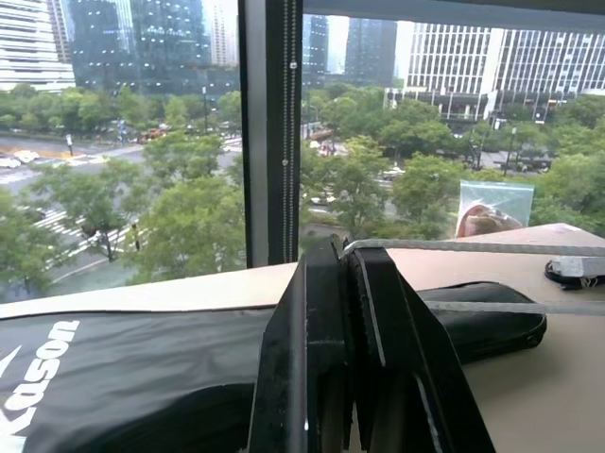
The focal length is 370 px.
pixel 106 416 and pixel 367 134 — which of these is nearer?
pixel 106 416

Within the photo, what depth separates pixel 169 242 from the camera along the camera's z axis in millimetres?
949

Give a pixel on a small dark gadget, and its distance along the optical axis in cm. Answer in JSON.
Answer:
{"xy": [577, 271], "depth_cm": 46.5}

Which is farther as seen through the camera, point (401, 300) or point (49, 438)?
point (49, 438)

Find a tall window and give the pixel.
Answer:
(143, 141)

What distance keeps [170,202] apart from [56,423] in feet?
2.396

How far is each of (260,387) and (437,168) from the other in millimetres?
1095

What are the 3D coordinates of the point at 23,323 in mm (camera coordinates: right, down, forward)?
(-255, 87, 337)

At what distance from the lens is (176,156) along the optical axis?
0.877 metres

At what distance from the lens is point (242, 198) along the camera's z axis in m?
0.936

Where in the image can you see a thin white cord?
(473, 248)

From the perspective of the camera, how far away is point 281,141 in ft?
2.598

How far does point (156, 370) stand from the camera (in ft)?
0.914

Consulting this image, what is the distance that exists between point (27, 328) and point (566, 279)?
1.943 ft

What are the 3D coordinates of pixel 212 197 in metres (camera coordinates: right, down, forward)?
(-0.226, -0.077, 0.930)

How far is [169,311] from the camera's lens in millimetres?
358

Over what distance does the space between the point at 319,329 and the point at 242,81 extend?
0.807 m

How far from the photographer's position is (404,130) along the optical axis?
1.001m

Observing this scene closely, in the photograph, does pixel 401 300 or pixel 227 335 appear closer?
pixel 401 300

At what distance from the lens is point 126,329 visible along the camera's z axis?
32.6 centimetres
